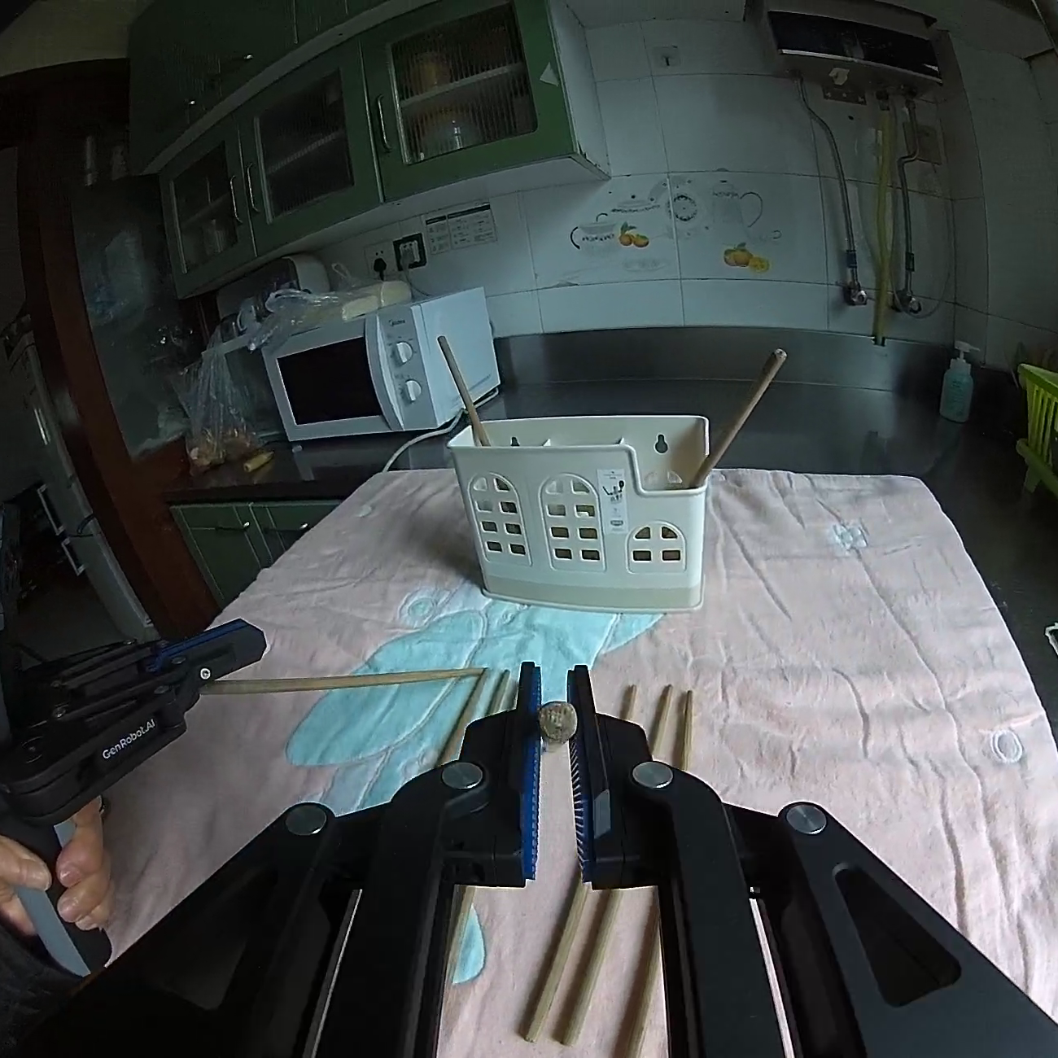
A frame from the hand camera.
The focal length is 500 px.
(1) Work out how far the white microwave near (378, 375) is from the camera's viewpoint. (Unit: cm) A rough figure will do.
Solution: 86 cm.
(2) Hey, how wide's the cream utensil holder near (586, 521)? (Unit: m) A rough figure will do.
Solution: 0.19 m.
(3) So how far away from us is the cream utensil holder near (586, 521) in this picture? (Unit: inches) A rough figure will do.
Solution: 15 in.
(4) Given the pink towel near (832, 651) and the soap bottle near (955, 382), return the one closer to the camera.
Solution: The pink towel.
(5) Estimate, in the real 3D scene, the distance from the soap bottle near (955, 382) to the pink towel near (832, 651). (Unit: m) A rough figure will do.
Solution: 0.80 m.
